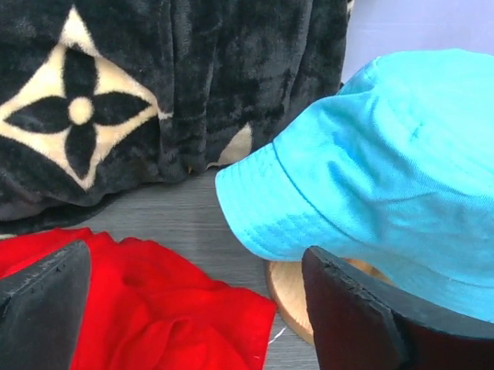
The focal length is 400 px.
Q: how far sideways is the teal hat @ (423, 175) from the tool tip
I need it in cm.
A: 11.0 centimeters right or so.
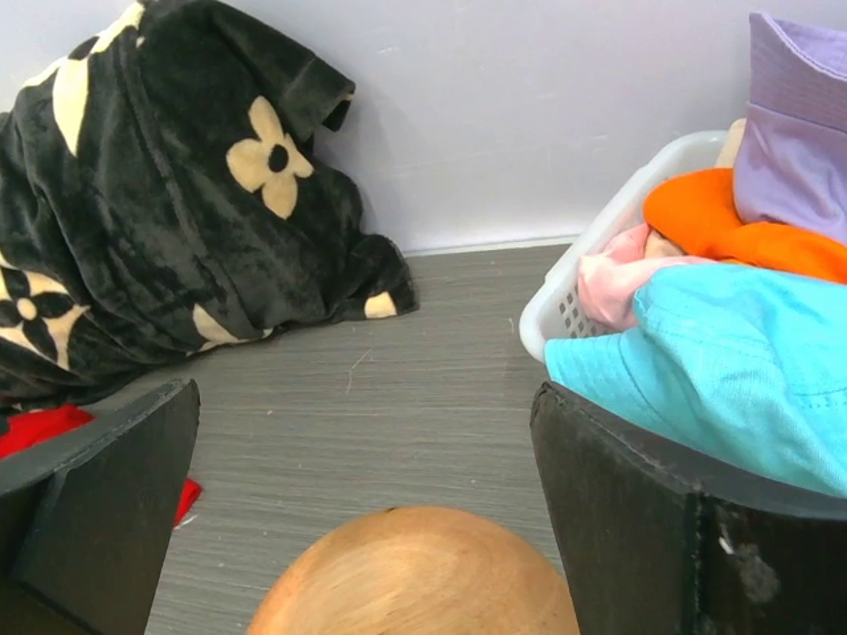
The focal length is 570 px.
Q: how far sideways is the orange hat @ (688, 205) from the tool tip
I need it in cm.
A: 22.3 centimeters right or so.
